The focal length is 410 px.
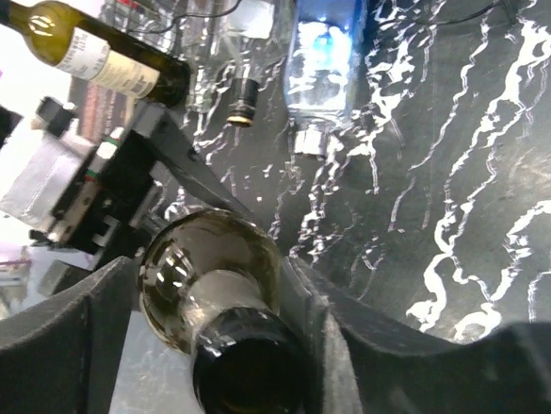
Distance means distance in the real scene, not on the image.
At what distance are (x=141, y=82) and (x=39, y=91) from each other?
36.7 centimetres

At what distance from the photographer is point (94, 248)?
0.267 metres

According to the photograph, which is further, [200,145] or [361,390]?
[200,145]

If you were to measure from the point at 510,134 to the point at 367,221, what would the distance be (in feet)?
0.447

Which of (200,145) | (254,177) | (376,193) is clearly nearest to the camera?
(376,193)

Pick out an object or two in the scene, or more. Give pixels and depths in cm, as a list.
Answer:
- shoulder (206,259): 17.2 cm

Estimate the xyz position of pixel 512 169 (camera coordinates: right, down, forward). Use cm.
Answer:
(18.7, -3.0, 34.7)

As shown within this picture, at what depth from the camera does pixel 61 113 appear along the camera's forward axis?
7.36 inches

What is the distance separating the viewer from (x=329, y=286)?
0.112m

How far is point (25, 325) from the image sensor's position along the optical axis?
7.6cm

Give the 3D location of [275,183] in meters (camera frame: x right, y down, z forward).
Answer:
(-0.001, -0.027, 0.478)

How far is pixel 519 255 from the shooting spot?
0.338m

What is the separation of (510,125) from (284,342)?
32.6cm

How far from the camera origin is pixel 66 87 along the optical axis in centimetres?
79.3

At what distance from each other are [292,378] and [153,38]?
2.034 ft

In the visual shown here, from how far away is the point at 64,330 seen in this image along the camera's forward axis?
0.254ft

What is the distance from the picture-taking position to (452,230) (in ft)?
1.203

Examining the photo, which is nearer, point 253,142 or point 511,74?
point 511,74
